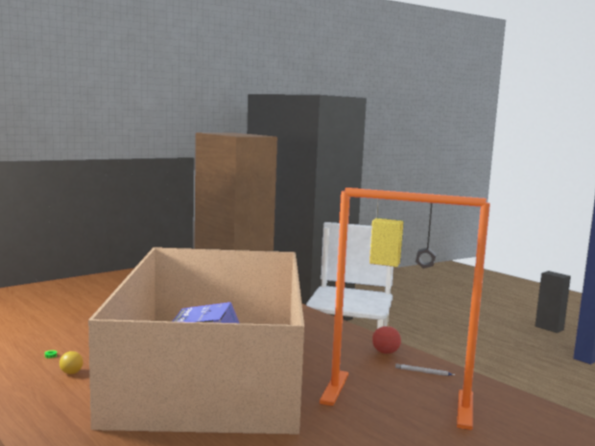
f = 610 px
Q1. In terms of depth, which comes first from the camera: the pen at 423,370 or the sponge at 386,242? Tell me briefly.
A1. Pretty sure it's the sponge.

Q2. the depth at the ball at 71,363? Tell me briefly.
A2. Its depth is about 1.37 m.

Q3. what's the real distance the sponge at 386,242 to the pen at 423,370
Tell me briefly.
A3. 0.42 m

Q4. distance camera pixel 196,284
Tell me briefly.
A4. 1.73 m, roughly.

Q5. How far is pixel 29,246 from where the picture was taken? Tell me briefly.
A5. 2.04 m or so.

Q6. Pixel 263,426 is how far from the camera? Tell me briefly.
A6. The depth is 1.17 m.

